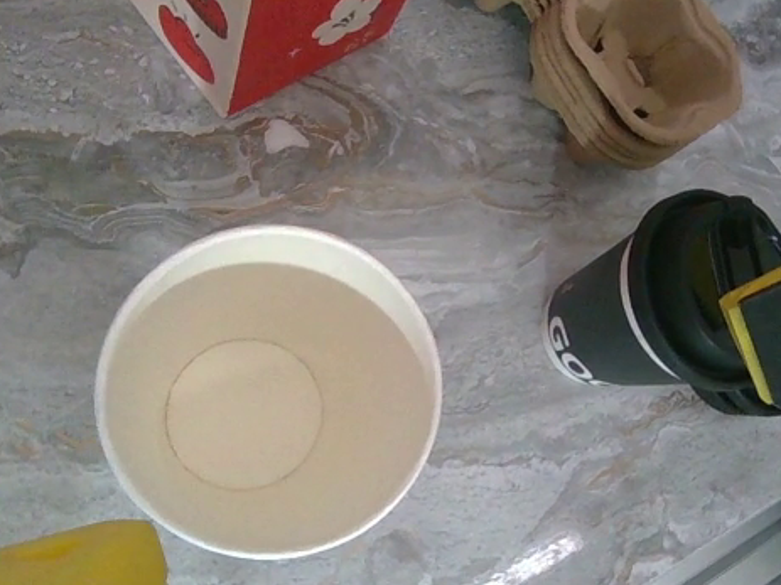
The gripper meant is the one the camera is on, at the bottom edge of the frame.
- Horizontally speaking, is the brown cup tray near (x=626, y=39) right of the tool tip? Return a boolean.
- true
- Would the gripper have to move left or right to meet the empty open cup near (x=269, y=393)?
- left
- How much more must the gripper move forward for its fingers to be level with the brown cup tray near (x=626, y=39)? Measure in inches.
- approximately 14.4 inches
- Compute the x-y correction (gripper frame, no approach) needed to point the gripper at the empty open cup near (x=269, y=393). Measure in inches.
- 3.6 inches left, 3.1 inches down
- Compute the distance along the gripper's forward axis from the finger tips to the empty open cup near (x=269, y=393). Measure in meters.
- approximately 0.164 meters
